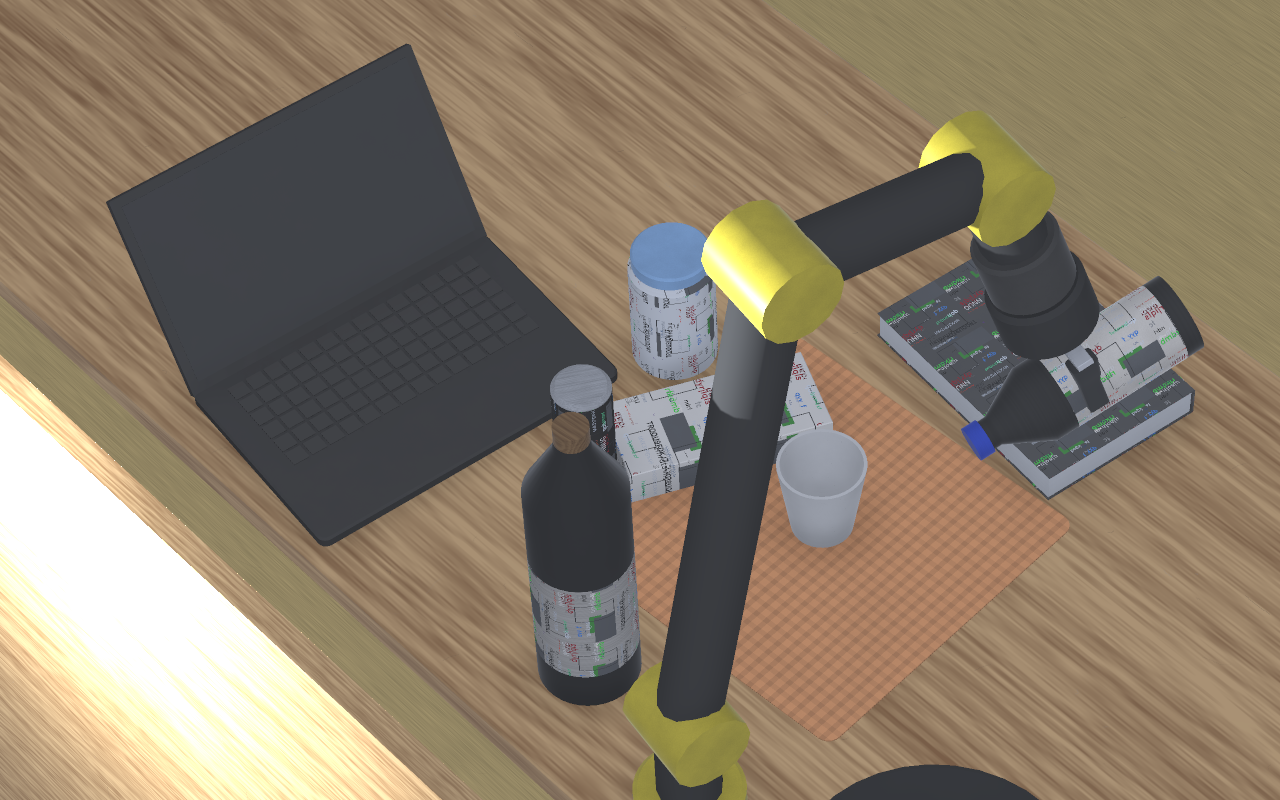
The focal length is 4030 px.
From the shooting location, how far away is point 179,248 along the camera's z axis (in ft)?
11.70

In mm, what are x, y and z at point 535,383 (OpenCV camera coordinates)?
(-93, -15, 3591)

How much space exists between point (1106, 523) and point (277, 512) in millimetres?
721

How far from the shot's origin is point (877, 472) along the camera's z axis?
138.73 inches

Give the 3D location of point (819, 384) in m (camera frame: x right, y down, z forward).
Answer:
(0.160, -0.014, 3.592)

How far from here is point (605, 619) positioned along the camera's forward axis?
3.29 metres

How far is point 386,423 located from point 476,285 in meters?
0.18

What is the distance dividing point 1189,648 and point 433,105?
0.85 m

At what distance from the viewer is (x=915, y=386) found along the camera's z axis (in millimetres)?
3587

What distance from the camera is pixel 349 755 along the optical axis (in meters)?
2.81

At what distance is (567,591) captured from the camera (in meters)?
3.26

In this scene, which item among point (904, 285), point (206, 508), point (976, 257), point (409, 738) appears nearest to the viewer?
point (409, 738)

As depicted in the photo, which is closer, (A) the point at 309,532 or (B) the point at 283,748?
(B) the point at 283,748

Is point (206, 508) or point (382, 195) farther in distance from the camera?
point (206, 508)

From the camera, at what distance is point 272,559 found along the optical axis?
4373 millimetres

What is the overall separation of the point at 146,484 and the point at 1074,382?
5.123 ft

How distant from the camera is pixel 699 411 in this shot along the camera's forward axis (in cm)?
352.9
